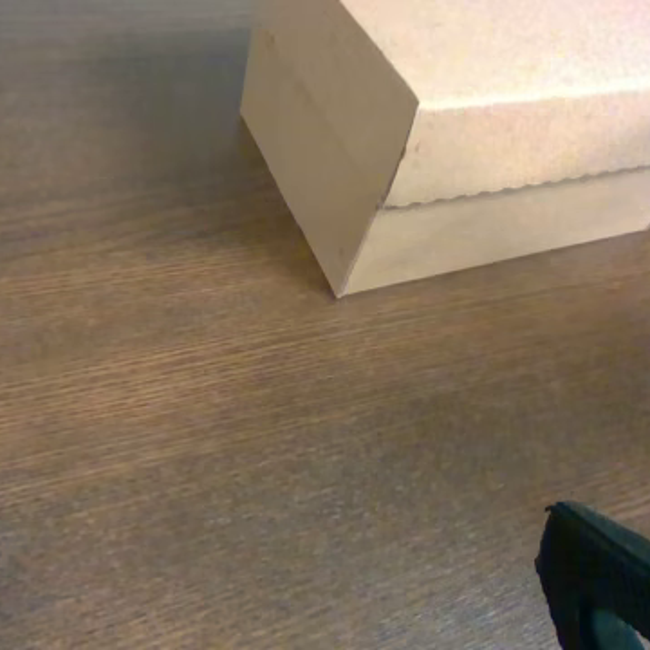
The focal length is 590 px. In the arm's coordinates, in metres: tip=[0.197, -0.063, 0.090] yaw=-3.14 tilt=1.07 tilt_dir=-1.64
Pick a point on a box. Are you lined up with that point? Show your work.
Box: pixel (484, 132)
Going straight down, the gripper lands at: (209, 627)
Offset right in the image: about 0.076 m
Offset up in the image: about 0.137 m
Image right, in the arm's axes = (cos(yaw), sin(yaw)) = (cos(-3.14), sin(-3.14)) = (-1.000, -0.002)
Image up, in the arm's axes = (-sin(yaw), cos(yaw)) = (0.002, -1.000)
Move = offset right * image right + offset up * image up = 0.076 * (-1.000, -0.002) + 0.137 * (0.002, -1.000) = (-0.076, -0.137) m
Goal = tip + move = (0.197, -0.063) + (-0.076, -0.137) = (0.121, -0.200) m
Distance to move = sqrt((-0.076)^2 + (-0.137)^2) = 0.157 m
Lined up (within 0.02 m)? 0.157 >= 0.02, so no
